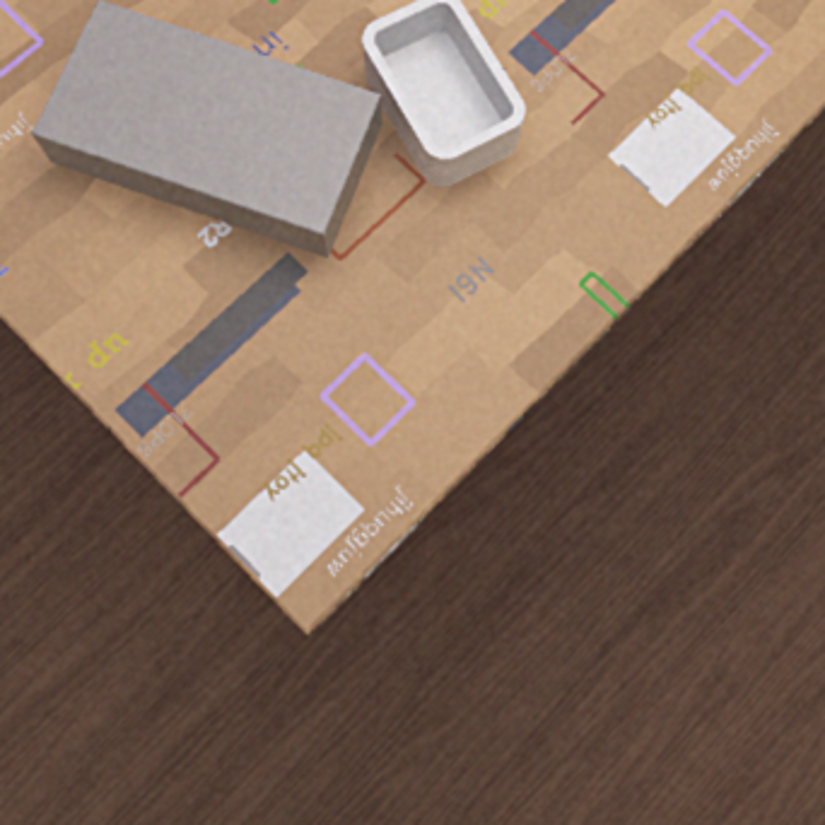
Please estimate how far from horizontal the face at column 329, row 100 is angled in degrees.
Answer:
About 0°
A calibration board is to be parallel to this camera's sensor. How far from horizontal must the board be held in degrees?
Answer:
About 12°
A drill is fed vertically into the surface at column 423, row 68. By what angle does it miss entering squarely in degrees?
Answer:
About 0°
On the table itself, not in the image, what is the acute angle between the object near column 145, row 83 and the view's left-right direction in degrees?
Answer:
About 20°
